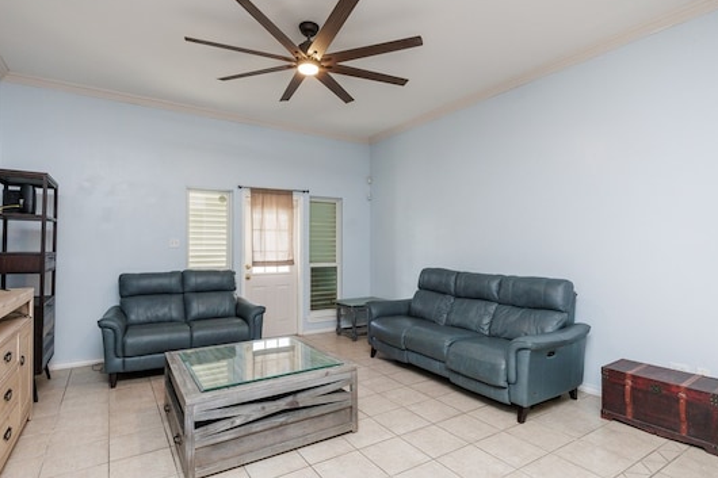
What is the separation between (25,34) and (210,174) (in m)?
2.07

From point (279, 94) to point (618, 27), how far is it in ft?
10.1

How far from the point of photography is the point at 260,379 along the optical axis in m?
2.32

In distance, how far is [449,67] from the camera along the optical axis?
367 centimetres

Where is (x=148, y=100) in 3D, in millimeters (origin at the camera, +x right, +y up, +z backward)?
(-2375, 1552, -4331)

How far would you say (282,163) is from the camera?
5.26 metres

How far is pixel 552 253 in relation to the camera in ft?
12.0

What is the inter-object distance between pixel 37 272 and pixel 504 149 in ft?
14.5

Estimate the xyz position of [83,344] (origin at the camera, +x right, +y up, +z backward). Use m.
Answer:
(-2.89, -1.11, -3.96)

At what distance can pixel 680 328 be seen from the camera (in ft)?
9.34

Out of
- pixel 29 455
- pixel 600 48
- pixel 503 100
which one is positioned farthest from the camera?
pixel 503 100

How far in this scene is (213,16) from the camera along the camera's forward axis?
111 inches

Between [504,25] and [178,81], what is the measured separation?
3054 millimetres

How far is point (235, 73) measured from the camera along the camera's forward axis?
375cm

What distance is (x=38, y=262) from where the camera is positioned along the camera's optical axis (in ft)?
10.1

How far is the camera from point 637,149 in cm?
310

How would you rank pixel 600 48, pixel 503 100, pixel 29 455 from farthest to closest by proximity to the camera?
pixel 503 100, pixel 600 48, pixel 29 455

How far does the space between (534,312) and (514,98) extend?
2.14 m

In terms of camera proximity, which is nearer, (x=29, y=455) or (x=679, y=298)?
(x=29, y=455)

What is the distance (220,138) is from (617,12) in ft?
13.4

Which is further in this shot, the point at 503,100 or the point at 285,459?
the point at 503,100

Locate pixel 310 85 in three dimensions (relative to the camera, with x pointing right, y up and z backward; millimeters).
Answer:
(-496, 1563, -3994)

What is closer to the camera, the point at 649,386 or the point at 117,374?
the point at 649,386
